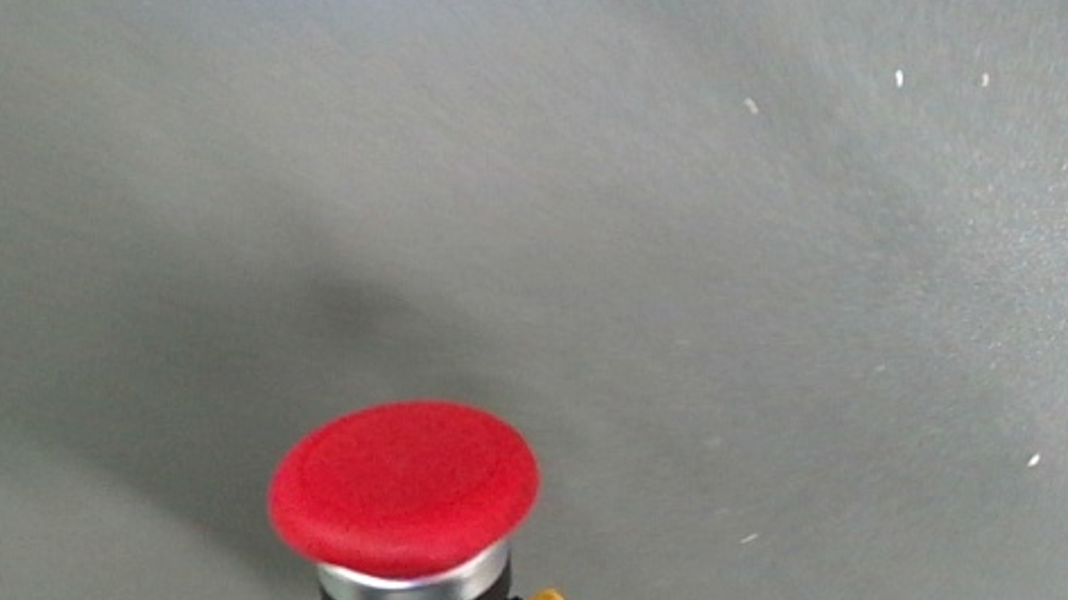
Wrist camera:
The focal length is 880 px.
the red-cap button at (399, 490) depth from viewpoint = 12 centimetres
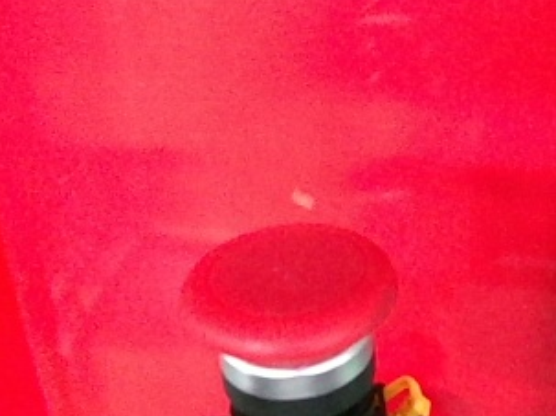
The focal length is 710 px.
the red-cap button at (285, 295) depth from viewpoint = 12 centimetres
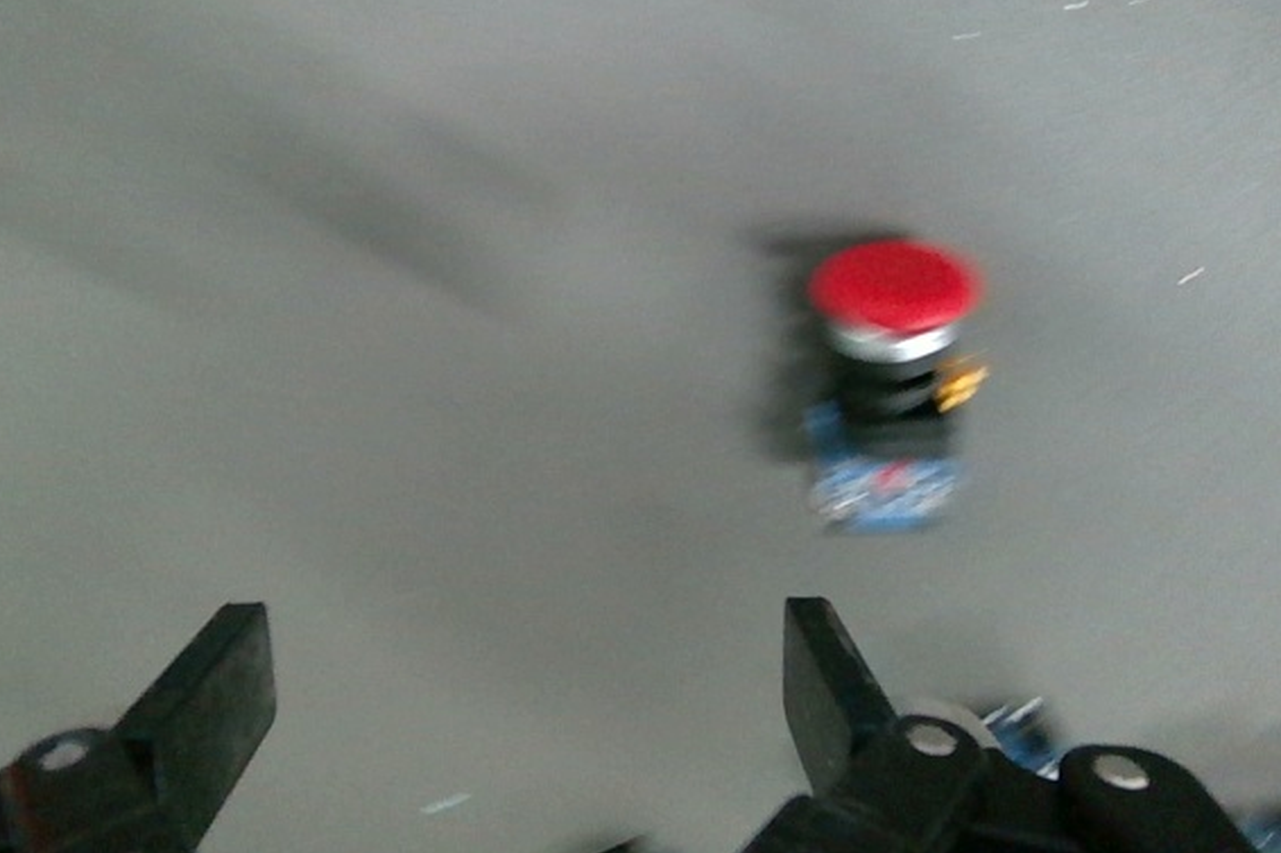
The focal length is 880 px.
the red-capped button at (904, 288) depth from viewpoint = 23 centimetres
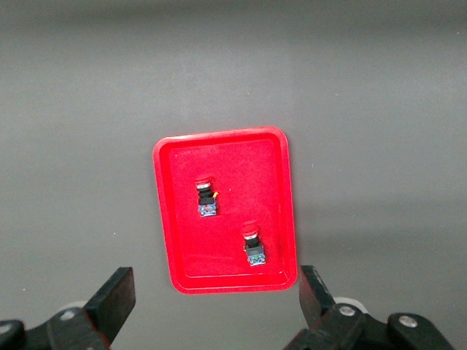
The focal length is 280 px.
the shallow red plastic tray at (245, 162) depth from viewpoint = 57 centimetres
